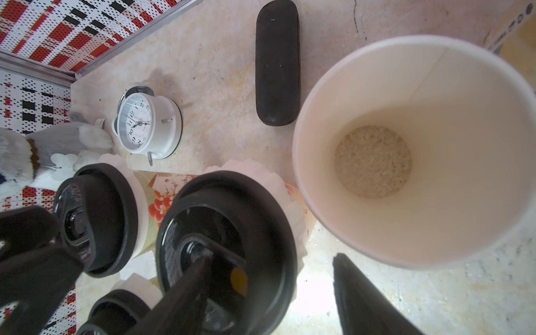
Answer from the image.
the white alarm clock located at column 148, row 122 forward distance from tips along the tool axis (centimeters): 27.2
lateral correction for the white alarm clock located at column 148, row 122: left
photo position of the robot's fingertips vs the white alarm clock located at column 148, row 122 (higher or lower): lower
